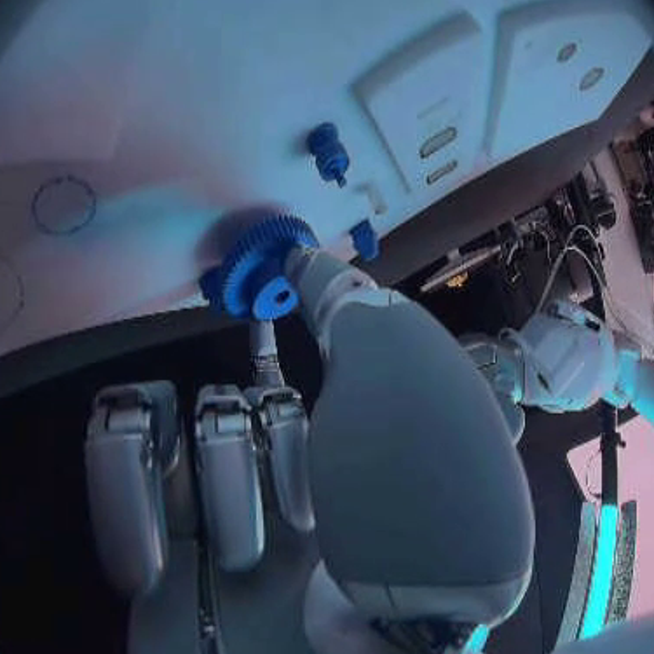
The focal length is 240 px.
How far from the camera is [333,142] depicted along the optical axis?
0.09 m

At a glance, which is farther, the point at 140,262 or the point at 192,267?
the point at 192,267

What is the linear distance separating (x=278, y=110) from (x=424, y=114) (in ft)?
0.22

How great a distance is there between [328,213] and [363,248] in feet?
0.15

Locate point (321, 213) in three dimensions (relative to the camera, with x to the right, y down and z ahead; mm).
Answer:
(-3, -61, 153)

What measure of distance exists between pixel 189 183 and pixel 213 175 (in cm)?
1.0

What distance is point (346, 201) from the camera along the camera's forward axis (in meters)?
0.15

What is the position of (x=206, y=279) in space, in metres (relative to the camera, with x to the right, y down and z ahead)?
(-0.078, -0.026, 0.141)

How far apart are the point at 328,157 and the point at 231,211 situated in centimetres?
5.2

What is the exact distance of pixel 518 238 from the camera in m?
0.94

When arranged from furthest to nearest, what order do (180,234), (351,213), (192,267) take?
(351,213) → (192,267) → (180,234)

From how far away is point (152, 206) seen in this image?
0.249ft

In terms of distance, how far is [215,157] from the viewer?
7.6cm

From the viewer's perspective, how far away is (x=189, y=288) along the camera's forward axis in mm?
146

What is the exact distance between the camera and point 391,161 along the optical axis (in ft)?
0.42

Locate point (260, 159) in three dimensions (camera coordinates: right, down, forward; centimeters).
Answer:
(-2.7, -5.7, 8.9)

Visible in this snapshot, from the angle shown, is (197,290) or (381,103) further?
(197,290)

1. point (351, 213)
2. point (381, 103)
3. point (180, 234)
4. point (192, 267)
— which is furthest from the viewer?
point (351, 213)

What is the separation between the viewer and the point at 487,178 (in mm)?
198

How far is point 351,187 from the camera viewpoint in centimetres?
13.9

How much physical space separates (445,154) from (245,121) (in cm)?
12.1

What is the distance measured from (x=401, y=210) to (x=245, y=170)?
0.15 metres

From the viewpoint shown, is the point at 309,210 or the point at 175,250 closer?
the point at 175,250
